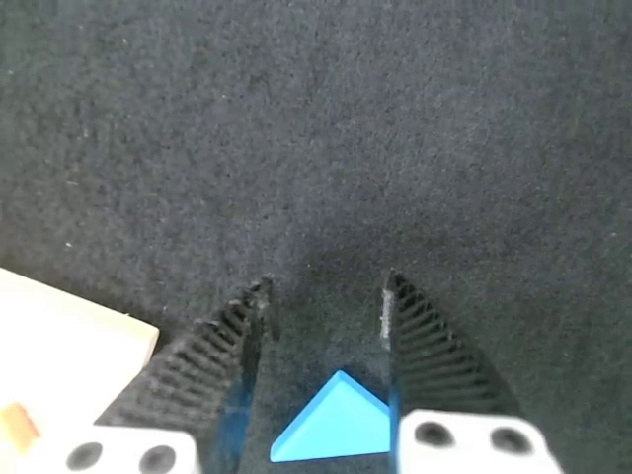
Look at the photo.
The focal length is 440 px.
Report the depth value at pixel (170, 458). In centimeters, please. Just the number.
6.9
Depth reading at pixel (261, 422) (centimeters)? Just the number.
14.3
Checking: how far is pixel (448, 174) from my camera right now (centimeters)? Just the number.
12.9
